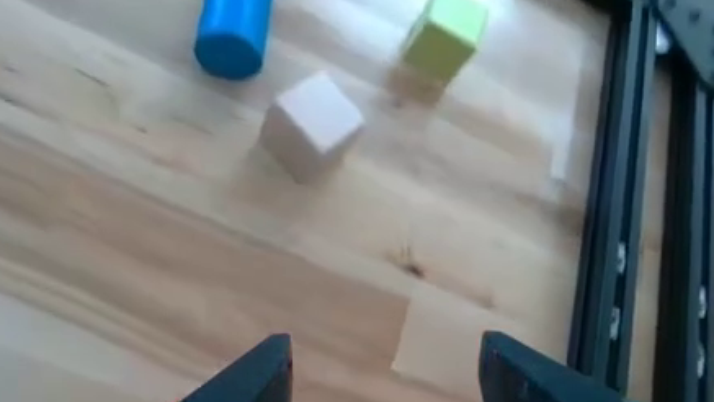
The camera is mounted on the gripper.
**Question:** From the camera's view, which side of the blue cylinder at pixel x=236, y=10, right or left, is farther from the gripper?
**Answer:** left

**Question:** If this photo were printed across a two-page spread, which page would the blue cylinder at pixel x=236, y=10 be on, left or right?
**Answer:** left

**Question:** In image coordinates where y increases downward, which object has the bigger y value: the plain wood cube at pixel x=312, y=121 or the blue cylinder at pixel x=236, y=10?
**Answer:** the plain wood cube

